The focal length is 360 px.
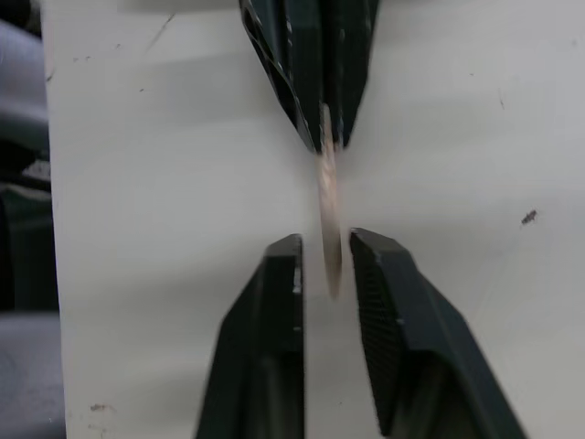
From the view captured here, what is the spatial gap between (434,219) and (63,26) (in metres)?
0.15

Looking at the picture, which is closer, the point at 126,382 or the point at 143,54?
the point at 126,382

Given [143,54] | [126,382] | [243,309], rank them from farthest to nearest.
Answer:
[143,54], [126,382], [243,309]

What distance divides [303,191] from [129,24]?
92mm

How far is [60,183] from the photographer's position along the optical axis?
4.68 inches

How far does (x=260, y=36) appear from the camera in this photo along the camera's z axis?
0.09 m

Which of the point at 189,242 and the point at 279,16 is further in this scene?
the point at 189,242

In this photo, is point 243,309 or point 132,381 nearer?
point 243,309

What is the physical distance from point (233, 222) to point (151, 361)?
5.0 centimetres

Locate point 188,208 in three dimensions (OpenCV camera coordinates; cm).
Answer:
(-3.4, -0.3, 11.9)

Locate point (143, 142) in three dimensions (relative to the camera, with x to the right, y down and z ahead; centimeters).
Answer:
(-5.2, -2.6, 12.4)

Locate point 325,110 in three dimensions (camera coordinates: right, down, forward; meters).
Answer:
(0.009, -0.029, 0.097)

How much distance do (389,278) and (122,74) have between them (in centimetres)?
11.8

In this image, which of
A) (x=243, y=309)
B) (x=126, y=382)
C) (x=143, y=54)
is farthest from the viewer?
(x=143, y=54)

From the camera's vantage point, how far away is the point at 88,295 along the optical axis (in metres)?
0.11

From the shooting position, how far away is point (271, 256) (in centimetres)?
7.7

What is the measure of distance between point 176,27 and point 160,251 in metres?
0.09

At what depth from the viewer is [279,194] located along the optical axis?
0.393 feet

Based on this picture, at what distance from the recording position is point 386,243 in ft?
0.28

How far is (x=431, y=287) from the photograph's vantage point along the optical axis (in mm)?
69

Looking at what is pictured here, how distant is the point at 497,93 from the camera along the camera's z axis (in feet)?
0.46

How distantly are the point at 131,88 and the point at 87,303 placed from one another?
0.07m

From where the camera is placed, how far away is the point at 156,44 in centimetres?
13.2
